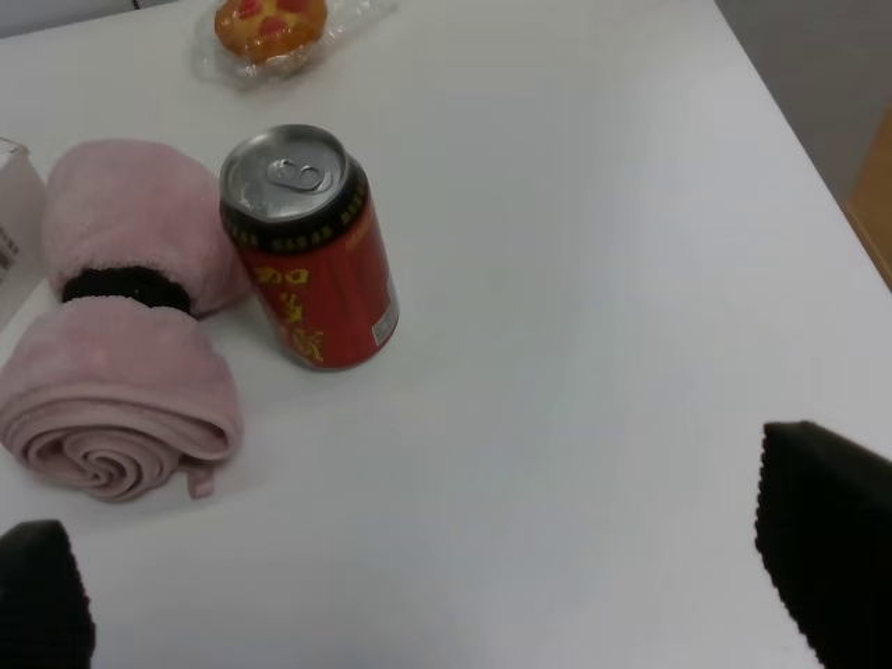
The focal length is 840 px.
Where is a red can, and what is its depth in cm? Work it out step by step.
Position in the image: (310, 250)
Endpoints: (251, 277), (375, 216)
Apparent span = √((375 − 251)² + (277 − 216)²) = 138 px
Actual span ≈ 5.5 cm
Distance = focal length × actual span / apparent span = 840 × 5.5 / 138 = 33.5 cm
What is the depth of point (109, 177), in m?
0.380
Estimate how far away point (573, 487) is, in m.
0.358
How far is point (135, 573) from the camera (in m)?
0.347
